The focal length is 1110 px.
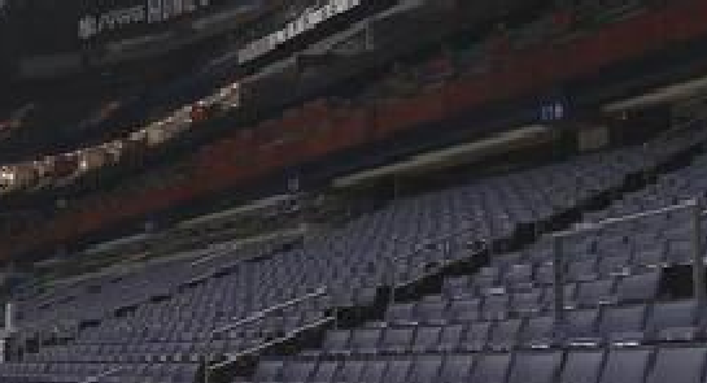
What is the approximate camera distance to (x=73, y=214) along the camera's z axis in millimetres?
30659

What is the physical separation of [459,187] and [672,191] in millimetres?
7962

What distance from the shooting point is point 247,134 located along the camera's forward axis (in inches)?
932

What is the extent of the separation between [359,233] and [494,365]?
11200 millimetres

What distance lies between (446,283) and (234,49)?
55.0 feet

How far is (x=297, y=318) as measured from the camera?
34.2ft

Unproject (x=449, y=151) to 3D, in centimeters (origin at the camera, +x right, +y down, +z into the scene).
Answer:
(155, -65, 1799)

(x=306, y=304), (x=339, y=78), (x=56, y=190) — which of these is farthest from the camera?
(x=56, y=190)

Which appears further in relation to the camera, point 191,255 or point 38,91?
point 38,91

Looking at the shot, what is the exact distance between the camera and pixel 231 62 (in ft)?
83.3

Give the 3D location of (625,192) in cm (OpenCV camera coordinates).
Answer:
(290, 1, 1188)

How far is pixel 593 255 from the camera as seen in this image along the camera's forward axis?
8613 mm

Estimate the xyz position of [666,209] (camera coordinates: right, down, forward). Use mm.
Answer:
(1815, 105, 6493)

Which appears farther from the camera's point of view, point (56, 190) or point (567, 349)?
point (56, 190)

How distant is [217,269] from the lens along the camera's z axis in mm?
19384

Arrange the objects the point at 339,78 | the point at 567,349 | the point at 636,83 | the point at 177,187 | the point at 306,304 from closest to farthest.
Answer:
the point at 567,349 → the point at 306,304 → the point at 636,83 → the point at 339,78 → the point at 177,187

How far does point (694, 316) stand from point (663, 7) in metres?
8.89

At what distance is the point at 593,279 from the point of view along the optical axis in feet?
23.5

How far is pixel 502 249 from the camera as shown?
10996mm

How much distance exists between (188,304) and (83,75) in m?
19.9

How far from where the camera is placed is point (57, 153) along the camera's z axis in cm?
3277

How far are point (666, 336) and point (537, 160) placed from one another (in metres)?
12.9

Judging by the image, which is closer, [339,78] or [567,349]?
[567,349]
